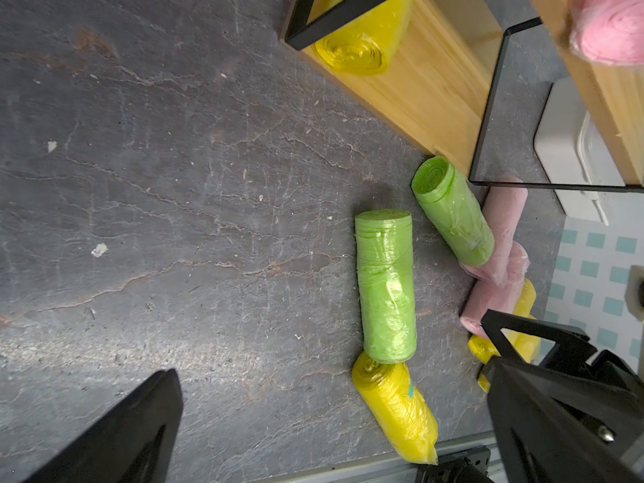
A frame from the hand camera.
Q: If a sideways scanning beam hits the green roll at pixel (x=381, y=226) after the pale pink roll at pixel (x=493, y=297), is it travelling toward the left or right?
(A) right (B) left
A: B
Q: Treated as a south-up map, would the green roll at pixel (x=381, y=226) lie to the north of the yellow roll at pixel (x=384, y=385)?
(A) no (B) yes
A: A
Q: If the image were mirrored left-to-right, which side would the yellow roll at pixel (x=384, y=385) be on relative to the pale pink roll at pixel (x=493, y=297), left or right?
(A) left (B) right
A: B
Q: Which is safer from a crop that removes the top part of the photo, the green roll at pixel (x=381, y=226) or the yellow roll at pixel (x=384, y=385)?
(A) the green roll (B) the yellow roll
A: B
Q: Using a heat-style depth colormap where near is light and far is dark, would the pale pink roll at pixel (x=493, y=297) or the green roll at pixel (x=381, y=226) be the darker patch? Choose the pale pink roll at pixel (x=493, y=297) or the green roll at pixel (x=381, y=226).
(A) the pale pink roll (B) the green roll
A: A
